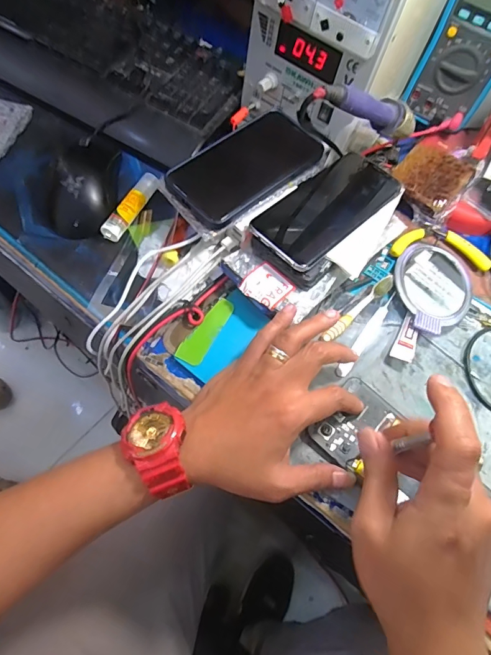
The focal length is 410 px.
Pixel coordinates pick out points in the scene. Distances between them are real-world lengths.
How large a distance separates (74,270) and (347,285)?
0.897 ft

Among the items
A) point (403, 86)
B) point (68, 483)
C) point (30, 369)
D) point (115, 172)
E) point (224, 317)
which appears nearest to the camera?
point (68, 483)

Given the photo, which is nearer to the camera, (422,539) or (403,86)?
(422,539)

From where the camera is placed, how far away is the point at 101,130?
18.34 inches

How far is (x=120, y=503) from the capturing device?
0.977 feet

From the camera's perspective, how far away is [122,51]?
50.5cm

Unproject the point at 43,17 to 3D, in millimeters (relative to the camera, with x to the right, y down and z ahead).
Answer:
(-252, -387, 511)

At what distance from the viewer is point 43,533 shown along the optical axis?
283mm

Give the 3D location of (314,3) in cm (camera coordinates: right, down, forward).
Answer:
(6.1, -28.6, 36.1)

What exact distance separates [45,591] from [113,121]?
1.749 feet

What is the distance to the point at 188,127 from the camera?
470mm

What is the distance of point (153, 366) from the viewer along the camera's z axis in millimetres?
377

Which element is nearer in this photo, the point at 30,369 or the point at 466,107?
the point at 466,107

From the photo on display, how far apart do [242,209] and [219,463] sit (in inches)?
9.17

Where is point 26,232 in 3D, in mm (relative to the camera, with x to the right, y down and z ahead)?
(-222, -97, 415)

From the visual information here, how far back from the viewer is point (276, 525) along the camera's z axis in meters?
1.033

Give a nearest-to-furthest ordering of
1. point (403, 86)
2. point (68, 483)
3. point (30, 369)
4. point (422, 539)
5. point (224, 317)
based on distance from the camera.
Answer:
point (422, 539) → point (68, 483) → point (224, 317) → point (403, 86) → point (30, 369)

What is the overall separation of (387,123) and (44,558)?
456mm

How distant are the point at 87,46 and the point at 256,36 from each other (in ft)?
0.730

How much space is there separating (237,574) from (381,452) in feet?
3.021

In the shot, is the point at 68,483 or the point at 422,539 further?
the point at 68,483

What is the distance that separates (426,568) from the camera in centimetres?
21.9

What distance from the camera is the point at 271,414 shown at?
1.016ft
